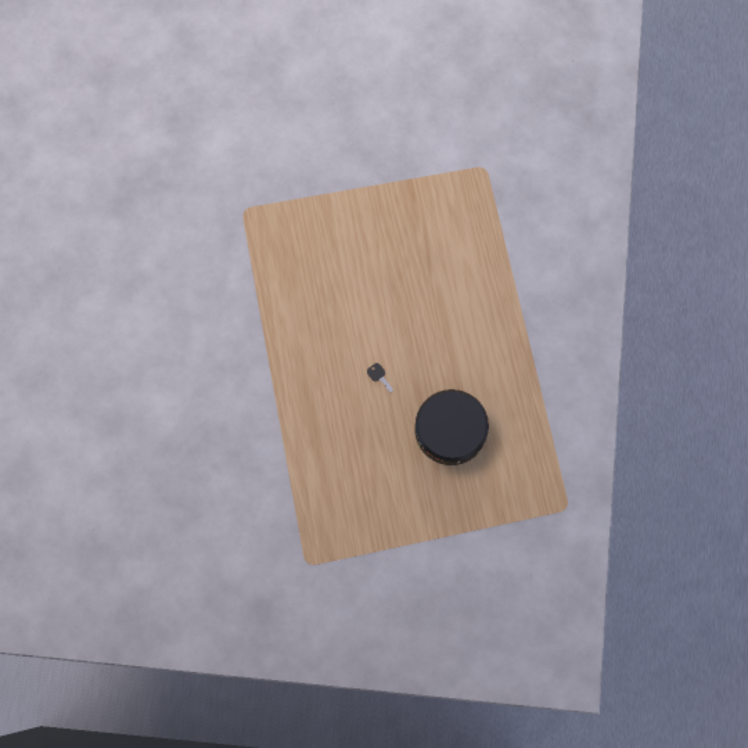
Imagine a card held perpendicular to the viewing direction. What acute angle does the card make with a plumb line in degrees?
75
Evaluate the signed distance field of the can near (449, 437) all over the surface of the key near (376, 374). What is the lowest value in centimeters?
4.1
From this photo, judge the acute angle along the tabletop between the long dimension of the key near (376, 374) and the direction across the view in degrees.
52
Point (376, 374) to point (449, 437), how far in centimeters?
12.2
